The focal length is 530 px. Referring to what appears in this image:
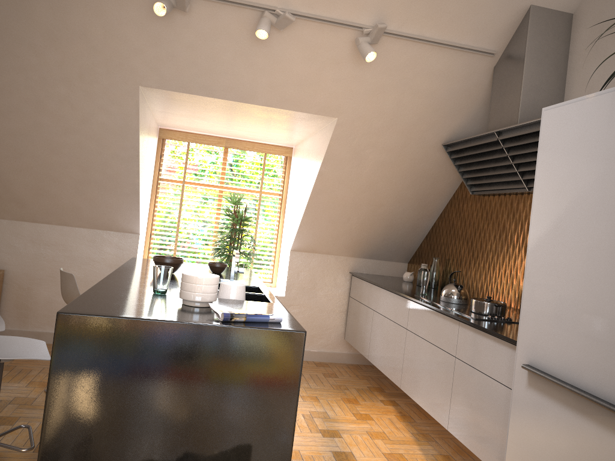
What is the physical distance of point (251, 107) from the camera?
4028 millimetres

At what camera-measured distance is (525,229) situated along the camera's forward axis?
3.65 m

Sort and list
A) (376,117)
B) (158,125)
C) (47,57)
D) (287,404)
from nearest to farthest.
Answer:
(287,404) < (47,57) < (376,117) < (158,125)

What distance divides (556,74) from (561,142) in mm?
1467

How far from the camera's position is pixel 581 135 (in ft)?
6.80

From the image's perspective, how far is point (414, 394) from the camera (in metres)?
3.65

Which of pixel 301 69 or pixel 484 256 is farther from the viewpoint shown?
pixel 484 256

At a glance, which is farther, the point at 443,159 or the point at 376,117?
the point at 443,159

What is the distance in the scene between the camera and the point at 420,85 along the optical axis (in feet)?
12.6

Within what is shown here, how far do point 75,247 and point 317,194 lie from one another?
2.30 m

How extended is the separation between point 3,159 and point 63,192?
0.52 metres

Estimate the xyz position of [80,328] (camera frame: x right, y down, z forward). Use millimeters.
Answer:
(-890, 473, 2083)

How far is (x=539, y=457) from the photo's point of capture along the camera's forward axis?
2.08 meters

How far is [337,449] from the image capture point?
130 inches

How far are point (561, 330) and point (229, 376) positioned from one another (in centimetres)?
133

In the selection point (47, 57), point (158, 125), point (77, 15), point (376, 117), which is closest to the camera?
point (77, 15)

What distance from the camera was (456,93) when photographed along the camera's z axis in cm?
390

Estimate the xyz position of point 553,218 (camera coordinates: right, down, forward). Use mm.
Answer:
(1005, 42, 2174)

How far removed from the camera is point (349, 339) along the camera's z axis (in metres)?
5.22

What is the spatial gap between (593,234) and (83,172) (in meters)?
3.80

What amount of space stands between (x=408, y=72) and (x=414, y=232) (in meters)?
1.87

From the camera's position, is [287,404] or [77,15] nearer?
[287,404]

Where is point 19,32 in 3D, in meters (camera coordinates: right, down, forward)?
(-1.84, -1.12, 3.40)
